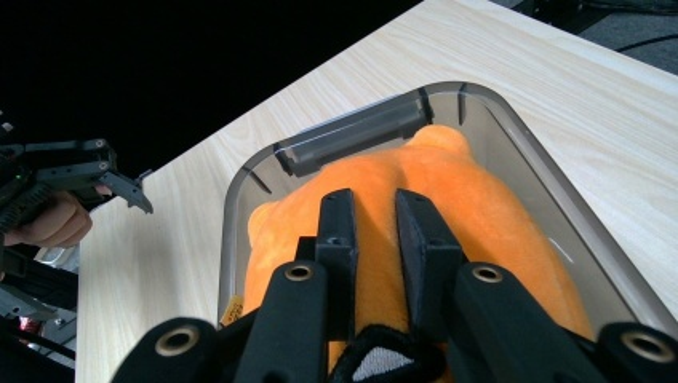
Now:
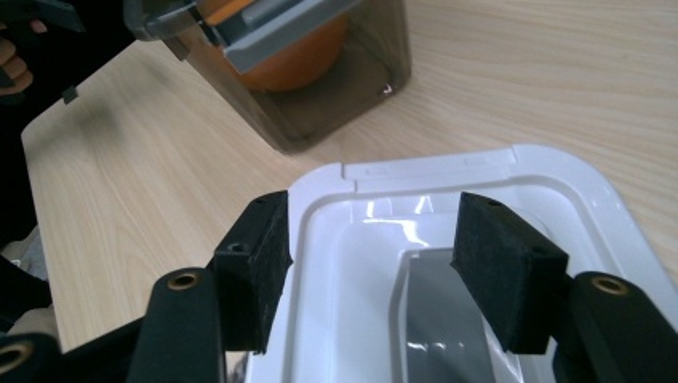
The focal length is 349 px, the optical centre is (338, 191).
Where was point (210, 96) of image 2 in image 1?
hidden
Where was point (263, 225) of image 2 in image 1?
on the gripper
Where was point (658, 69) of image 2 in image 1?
out of view
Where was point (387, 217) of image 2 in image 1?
out of view
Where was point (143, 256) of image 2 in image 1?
out of view
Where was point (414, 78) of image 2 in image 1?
out of view
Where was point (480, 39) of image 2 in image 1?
out of view
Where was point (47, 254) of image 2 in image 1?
out of view
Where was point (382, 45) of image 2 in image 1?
out of view
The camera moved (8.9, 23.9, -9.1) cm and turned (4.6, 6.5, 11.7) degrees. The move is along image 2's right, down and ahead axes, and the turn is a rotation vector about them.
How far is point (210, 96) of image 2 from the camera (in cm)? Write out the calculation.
Match in image 1: hidden, so can't triangulate
Depth ≈ 36.6 cm
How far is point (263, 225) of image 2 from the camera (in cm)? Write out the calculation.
Match in image 1: it moves with the camera, so can't triangulate
Depth ≈ 8.1 cm
